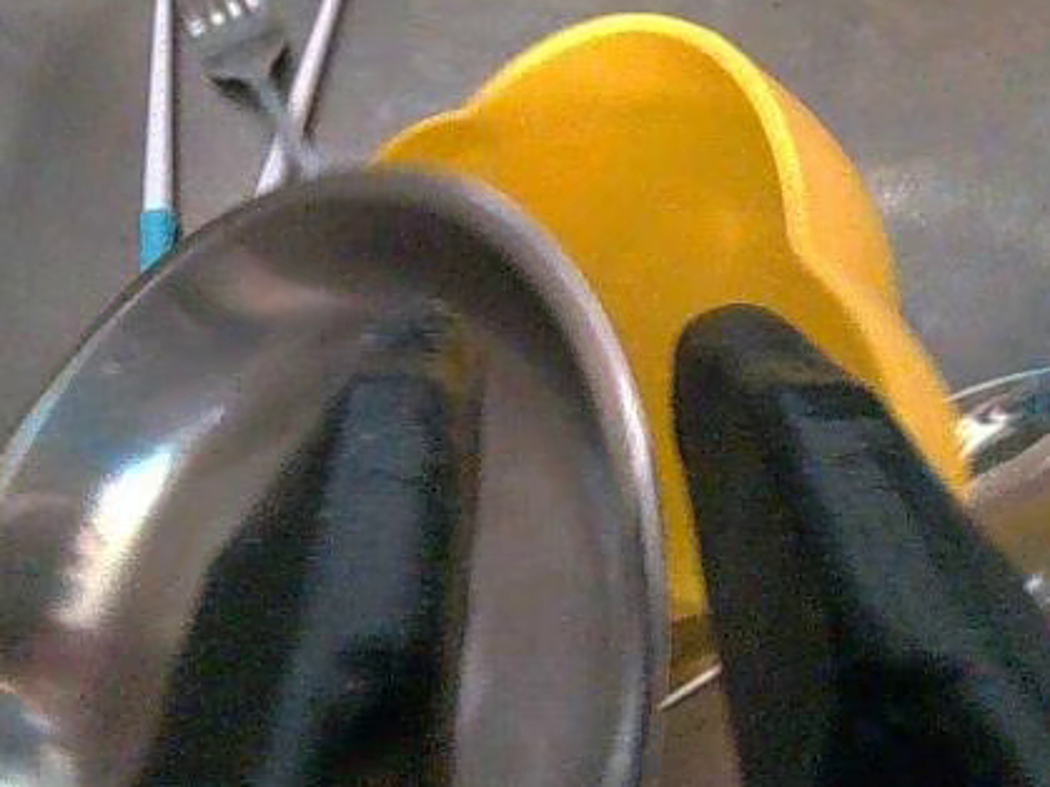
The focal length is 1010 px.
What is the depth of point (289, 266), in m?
0.176
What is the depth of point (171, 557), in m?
0.181
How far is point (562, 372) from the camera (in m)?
0.124
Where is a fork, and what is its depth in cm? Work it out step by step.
Pixel: (239, 36)
Opposite edges: (204, 68), (283, 36)
Size in pixels = √((283 − 204)² + (68 − 36)²) = 85 px
True size ≈ 2.2 cm
Depth = focal length × true size / size in pixels = 1010 × 2.2 / 85 = 26.1 cm
